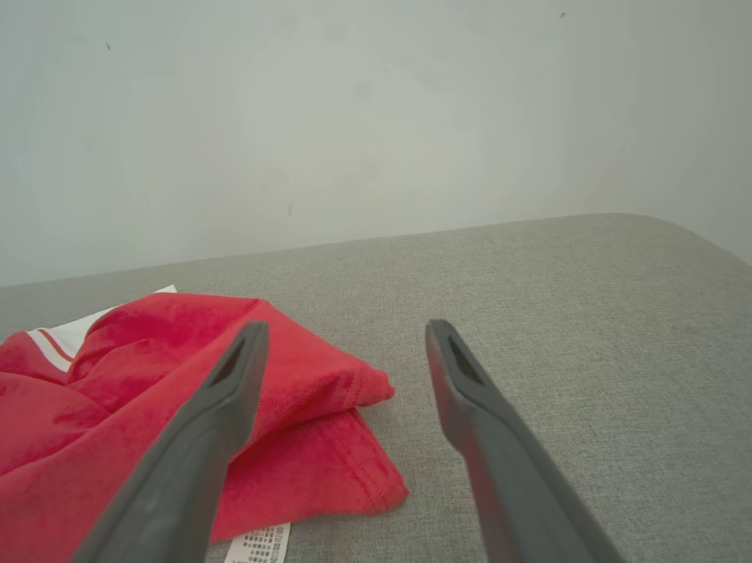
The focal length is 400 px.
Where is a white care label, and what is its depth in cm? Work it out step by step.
Pixel: (254, 559)
Endpoints: (230, 544), (284, 554)
Span in pixels = √((284 - 230)² + (554 - 544)²) = 55 px
True span ≈ 2.5 cm
Distance = focal length · true span / span in pixels = 400 · 2.5 / 55 = 18.2 cm
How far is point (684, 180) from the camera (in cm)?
54.2
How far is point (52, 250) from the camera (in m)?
0.616
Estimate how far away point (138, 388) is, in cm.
21.2
